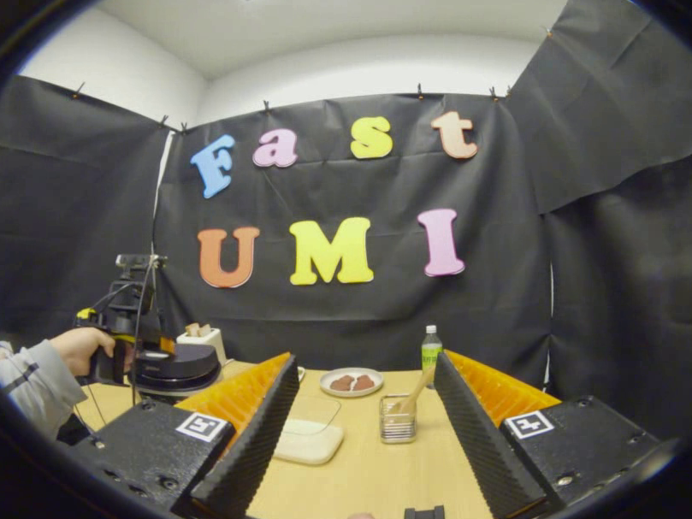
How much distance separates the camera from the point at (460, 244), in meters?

~1.042 m

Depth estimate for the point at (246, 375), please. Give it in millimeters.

~119 mm

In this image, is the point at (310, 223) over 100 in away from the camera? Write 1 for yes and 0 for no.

0

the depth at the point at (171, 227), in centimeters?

~117.2 cm

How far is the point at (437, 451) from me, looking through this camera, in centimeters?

~38.2 cm

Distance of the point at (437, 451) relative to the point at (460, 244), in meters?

~0.874 m

